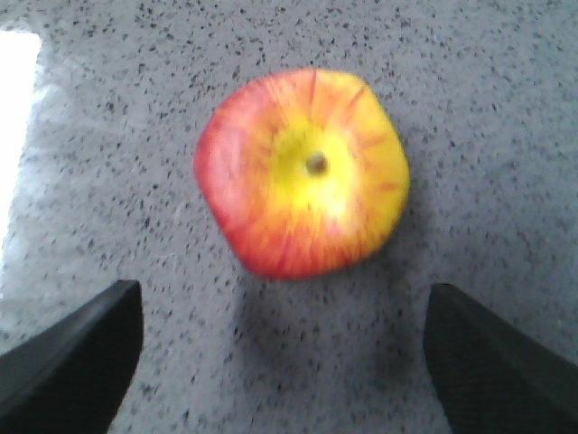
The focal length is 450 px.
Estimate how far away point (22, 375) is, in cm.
7.8
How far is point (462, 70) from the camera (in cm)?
21.3
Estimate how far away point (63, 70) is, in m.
0.19
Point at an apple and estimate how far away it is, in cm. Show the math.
Position in the image: (302, 171)
Edge pixels: (257, 79), (350, 264)
Apparent span = sqrt((350 - 257)^2 + (264 - 79)^2) = 207 px
True span: about 6.5 cm
Depth = focal length * true span / apparent span = 450 * 6.5 / 207 = 14.1 cm
